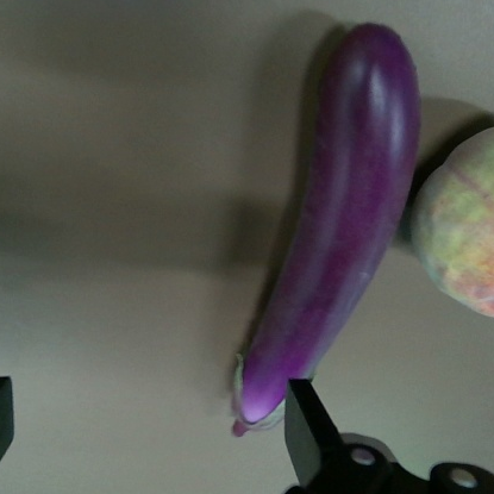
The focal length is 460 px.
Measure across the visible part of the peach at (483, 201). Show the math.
Real size: about 7.7 cm
Edge pixels: (483, 131), (483, 314)
Size in pixels = 314 - 131 = 183 px
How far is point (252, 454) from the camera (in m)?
0.344
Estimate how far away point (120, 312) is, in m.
0.241
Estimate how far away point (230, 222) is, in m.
0.218
